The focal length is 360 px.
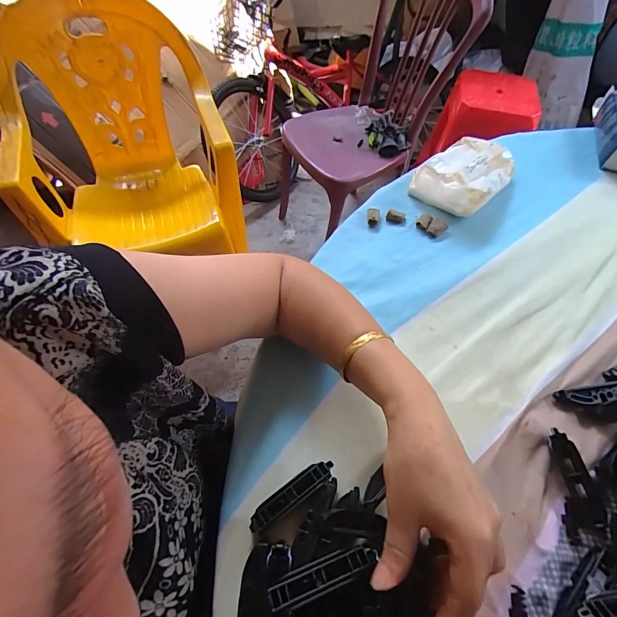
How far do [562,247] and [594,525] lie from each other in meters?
0.326

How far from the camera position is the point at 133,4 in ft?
3.295

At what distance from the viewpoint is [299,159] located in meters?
1.238

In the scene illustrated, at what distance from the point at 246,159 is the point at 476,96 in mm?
1005

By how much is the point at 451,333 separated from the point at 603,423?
0.166 m

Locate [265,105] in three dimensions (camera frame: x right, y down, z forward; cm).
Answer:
(-20.6, -97.7, 171.6)

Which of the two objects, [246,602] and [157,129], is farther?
[157,129]

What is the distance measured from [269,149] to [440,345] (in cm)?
161.2

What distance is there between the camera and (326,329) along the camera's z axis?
31.3 centimetres

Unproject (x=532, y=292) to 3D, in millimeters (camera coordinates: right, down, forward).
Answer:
(270, -19, 430)

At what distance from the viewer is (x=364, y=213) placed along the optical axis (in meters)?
0.500

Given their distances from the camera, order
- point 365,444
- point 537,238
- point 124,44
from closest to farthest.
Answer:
1. point 365,444
2. point 537,238
3. point 124,44

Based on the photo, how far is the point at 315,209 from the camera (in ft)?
5.789

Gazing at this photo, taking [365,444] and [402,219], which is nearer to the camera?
[365,444]

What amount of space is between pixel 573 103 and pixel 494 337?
2.129 m

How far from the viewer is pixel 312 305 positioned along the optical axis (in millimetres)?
324

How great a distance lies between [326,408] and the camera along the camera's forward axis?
353mm

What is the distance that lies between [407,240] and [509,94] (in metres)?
1.335

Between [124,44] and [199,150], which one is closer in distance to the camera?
[124,44]

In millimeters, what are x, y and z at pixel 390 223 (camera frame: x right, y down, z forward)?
(114, -118, 492)

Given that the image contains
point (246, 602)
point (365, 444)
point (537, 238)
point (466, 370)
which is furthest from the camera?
point (537, 238)

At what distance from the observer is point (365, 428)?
345mm

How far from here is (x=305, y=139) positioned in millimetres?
1309
